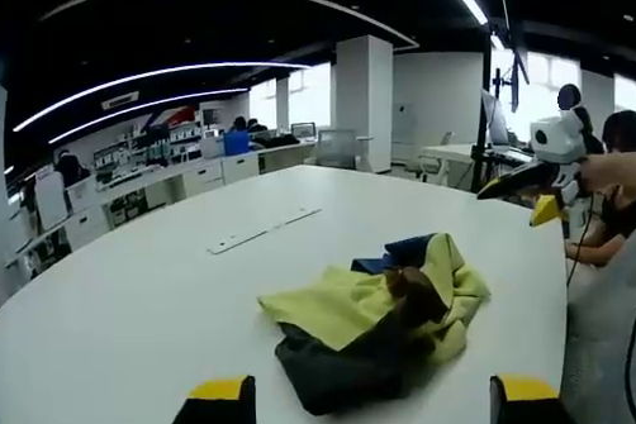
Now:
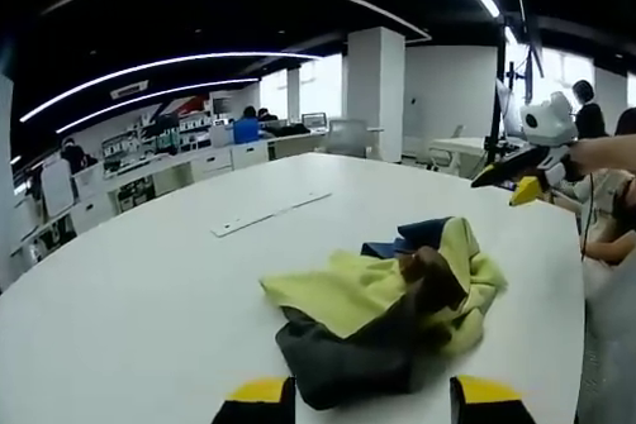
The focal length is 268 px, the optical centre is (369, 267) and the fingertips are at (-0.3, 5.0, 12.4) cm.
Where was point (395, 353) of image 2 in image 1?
[385, 363]
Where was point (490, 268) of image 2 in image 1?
[474, 280]
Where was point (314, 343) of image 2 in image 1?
[311, 356]
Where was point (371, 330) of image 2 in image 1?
[362, 343]
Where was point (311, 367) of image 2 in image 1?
[308, 378]
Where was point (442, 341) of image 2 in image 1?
[428, 351]
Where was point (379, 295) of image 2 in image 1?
[369, 310]
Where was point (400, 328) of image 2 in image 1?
[388, 340]
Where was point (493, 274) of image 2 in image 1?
[477, 285]
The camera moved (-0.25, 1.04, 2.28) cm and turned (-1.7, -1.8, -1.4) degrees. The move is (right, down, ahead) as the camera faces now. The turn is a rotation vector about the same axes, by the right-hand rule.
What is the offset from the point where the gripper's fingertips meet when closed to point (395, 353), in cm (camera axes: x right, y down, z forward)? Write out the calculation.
In image 1: (385, 363)
Lens distortion: small
Without the rotation = (385, 363) rotated by (1.7, 1.8, 1.4) degrees = (391, 355)
Parallax in x = 391 - 395 = -4 px, too small to triangulate
Depth: about 19.1 cm
Right of the camera: about 1.9 cm
Down from the camera: about 6.4 cm
From the fingertips = (right, down, depth) - fingertips = (1.9, 6.4, 19.1) - (-0.3, 5.0, 12.4) = (2.2, 1.4, 6.7) cm
Between the fingers? no
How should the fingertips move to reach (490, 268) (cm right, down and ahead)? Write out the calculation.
In image 1: (474, 280)
Lens distortion: small
Without the rotation = (474, 280) rotated by (1.7, 1.8, 1.4) degrees = (483, 275)
Parallax in x = 483 - 490 = -7 px, too small to triangulate
Depth: about 31.3 cm
Right of the camera: about 15.2 cm
Down from the camera: about 0.2 cm
From the fingertips = (right, down, depth) - fingertips = (15.2, 0.2, 31.3) - (-0.3, 5.0, 12.4) = (15.5, -4.8, 18.9) cm
Between the fingers? no
